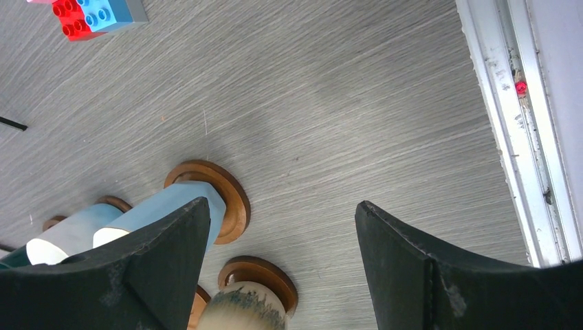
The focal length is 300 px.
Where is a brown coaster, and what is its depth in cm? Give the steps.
Position in the image: (245, 268)
Endpoints: (223, 267), (298, 297)
Span in the image = √((298 - 223)² + (297 - 267)²) = 81 px
Real span ≈ 10.1 cm
Distance from the camera = focal length · real span / span in the image = 300 · 10.1 / 81 = 37.4 cm
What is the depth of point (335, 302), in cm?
35.8
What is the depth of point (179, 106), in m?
0.31
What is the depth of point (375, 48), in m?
0.23
